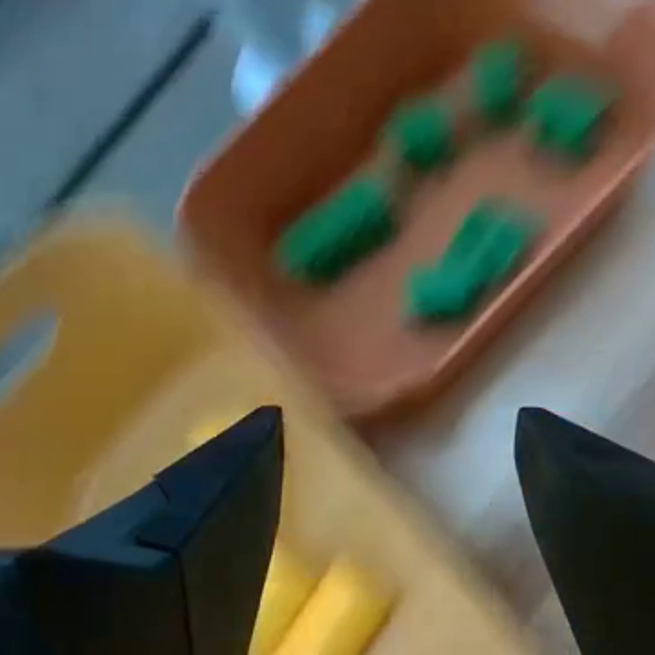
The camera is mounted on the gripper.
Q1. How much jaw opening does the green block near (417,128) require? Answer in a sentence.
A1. The green block near (417,128) measures 1.3 inches across.

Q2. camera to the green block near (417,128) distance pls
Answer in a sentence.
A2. The depth at the green block near (417,128) is 12.1 inches.

